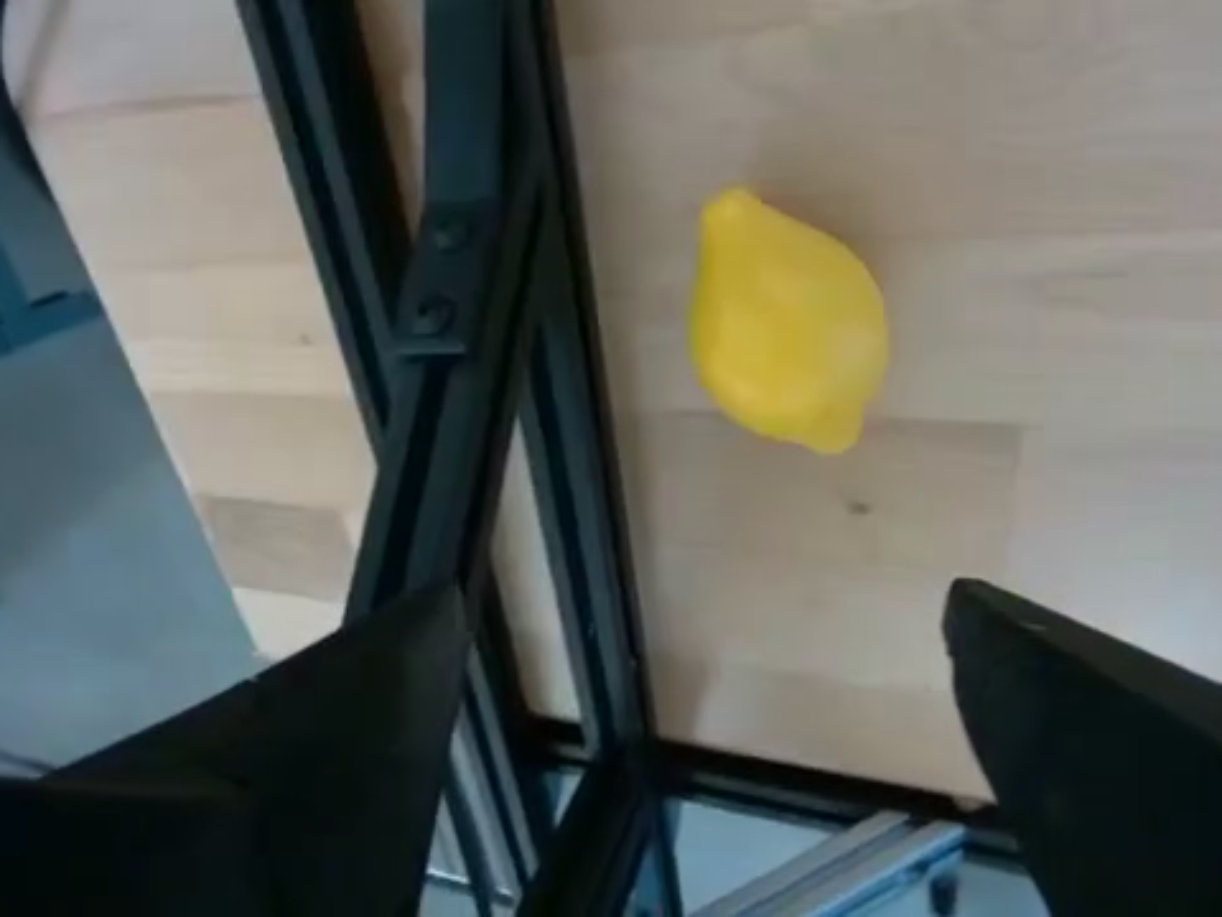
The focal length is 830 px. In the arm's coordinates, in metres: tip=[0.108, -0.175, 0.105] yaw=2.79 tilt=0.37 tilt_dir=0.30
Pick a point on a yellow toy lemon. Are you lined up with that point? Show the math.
Yellow toy lemon: at (790, 324)
Going straight down, the gripper lands at: (767, 356)
Offset right in the picture ≈ 0.004 m
Offset up in the picture ≈ 0.007 m
Picture right, in the arm's axes = (cos(yaw), sin(yaw)) = (cos(2.79), sin(2.79)) = (-0.939, 0.344)
Picture up, in the arm's axes = (-sin(yaw), cos(yaw)) = (-0.344, -0.939)
Move = offset right · picture right + offset up · picture up = 0.004 · (-0.939, 0.344) + 0.007 · (-0.344, -0.939) = (-0.006, -0.005) m
Target = tip + move = (0.108, -0.175) + (-0.006, -0.005) = (0.102, -0.180) m
Length of the move = √((-0.006)² + (-0.005)²) = 0.008 m
Lined up (within 0.02 m)? 0.008 < 0.02, so yes
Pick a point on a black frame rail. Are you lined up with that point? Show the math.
Black frame rail: at (474, 306)
Going straight down, the gripper lands at: (767, 356)
Offset right in the picture ≈ -0.058 m
Offset up in the picture ≈ 0.013 m
Picture right, in the arm's axes = (cos(yaw), sin(yaw)) = (cos(2.79), sin(2.79)) = (-0.939, 0.344)
Picture up, in the arm's axes = (-sin(yaw), cos(yaw)) = (-0.344, -0.939)
Move = offset right · picture right + offset up · picture up = -0.058 · (-0.939, 0.344) + 0.013 · (-0.344, -0.939) = (0.050, -0.032) m
Target = tip + move = (0.108, -0.175) + (0.050, -0.032) = (0.158, -0.207) m
Length of the move = √(0.050² + (-0.032)²) = 0.059 m
Lined up (within 0.02 m)? 0.059 ≥ 0.02, so no
